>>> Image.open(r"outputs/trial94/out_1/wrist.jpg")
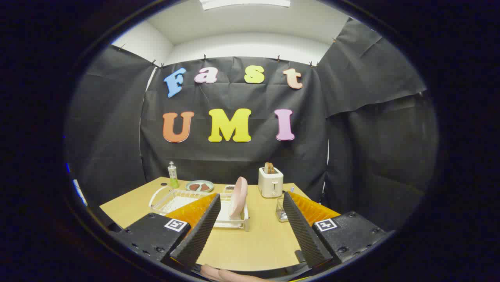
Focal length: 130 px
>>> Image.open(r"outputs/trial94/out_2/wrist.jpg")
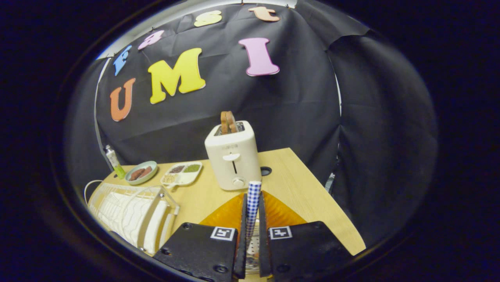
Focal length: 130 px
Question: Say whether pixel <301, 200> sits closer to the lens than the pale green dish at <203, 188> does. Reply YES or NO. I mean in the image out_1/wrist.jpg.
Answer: YES

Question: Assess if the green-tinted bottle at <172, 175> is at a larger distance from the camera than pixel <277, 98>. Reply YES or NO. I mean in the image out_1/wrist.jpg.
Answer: NO

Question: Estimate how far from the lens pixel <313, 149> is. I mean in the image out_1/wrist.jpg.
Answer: Somewhere near 1042 mm.

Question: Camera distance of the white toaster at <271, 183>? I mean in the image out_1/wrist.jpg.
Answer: The depth is 686 mm.

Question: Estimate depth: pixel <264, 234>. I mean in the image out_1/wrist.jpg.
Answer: Close to 354 mm.

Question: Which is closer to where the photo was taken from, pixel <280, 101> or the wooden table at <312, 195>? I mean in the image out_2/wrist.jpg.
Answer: The wooden table at <312, 195>, by the look of it.

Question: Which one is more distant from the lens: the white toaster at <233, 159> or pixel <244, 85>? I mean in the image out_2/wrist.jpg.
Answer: Pixel <244, 85> is more distant.

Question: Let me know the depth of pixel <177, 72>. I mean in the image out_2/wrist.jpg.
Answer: Estimated at 461 mm.

